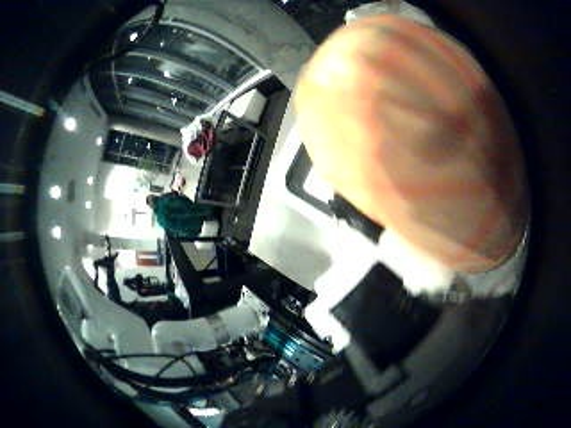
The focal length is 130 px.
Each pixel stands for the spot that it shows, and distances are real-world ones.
Input: Between point 218,116 and point 184,211, what's the distance? Tell me briefly.
Output: About 1.27 m.
Input: Between point 259,182 and point 252,209, what's the distance? Tell me briefly.
Output: About 0.34 m.
Input: Between point 254,248 and point 202,109, what's the distance? Tell me briefly.
Output: About 5.23 m.
Input: Which is farther out, point 252,209 or point 218,116? Answer in a sentence.
Output: I think point 252,209.
